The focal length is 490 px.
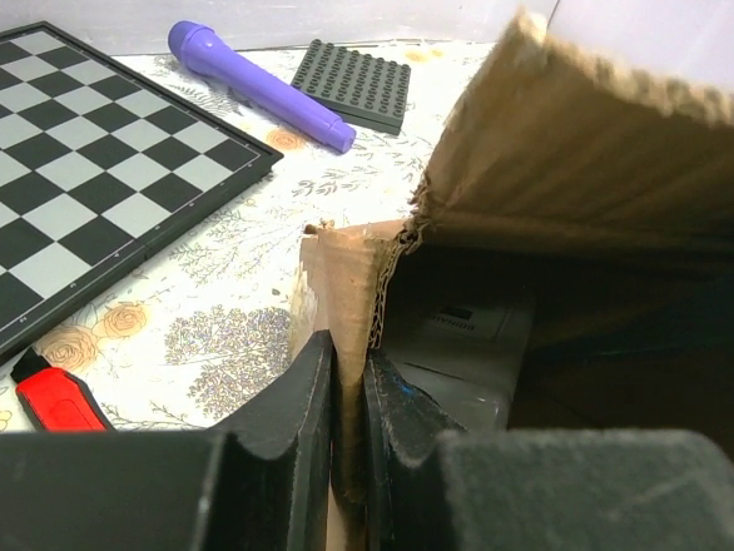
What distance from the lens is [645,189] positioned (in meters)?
0.111

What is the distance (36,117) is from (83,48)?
0.128 metres

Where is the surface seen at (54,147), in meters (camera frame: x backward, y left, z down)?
(-0.391, 0.254, -0.104)

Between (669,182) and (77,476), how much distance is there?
11.8 centimetres

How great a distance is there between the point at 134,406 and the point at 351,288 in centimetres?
23.7

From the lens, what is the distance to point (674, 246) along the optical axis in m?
0.139

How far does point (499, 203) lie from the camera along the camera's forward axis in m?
0.118

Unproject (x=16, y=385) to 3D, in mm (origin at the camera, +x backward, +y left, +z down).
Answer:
(-283, 209, 65)

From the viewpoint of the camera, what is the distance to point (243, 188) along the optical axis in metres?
0.420

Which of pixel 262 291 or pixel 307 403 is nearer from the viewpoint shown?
pixel 307 403

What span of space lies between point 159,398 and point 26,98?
1.035 feet

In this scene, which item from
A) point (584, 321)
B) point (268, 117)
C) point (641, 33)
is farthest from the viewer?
point (641, 33)

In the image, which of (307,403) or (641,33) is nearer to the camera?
(307,403)

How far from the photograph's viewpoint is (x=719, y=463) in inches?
1.30

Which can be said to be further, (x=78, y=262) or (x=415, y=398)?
(x=78, y=262)

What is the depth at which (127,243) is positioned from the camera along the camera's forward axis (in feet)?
1.128

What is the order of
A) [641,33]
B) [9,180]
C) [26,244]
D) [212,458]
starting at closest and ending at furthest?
[212,458] < [26,244] < [9,180] < [641,33]

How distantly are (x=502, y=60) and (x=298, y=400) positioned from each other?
70 mm

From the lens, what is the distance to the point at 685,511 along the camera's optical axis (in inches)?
1.21

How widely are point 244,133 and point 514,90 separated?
0.405 meters

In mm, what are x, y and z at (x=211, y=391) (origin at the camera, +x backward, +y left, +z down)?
(-308, 99, 74)

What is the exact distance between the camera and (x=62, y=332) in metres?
0.312

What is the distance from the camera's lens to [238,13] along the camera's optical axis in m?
0.594
